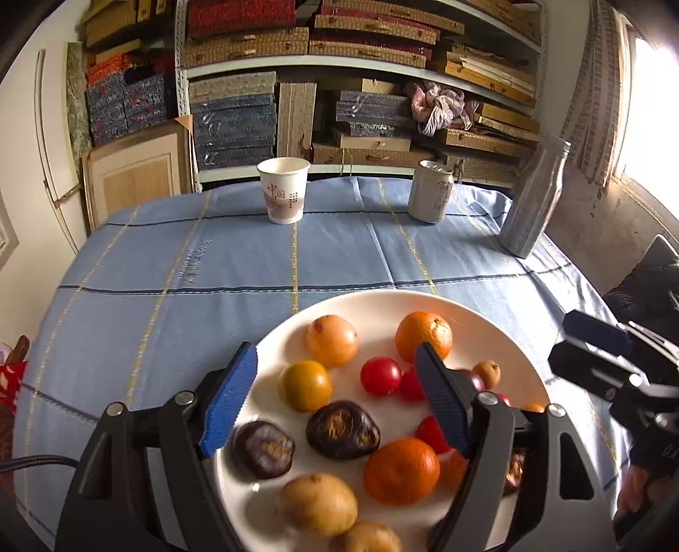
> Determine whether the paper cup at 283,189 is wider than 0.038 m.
yes
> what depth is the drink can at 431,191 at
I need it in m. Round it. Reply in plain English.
Its depth is about 0.36 m.
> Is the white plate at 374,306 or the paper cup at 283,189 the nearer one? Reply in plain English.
Looks like the white plate.
